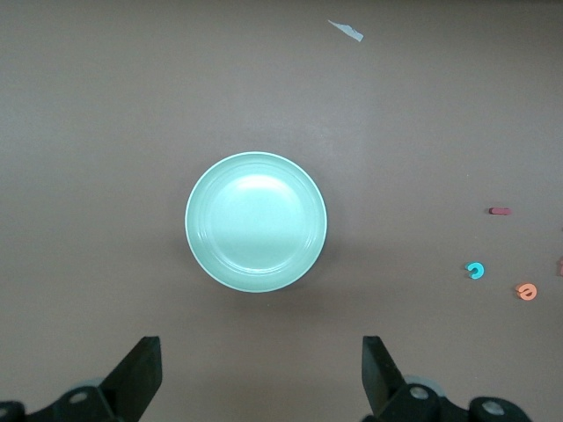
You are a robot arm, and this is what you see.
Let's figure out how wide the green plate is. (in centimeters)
roughly 19.7 centimeters

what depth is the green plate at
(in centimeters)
roughly 49.5 centimeters

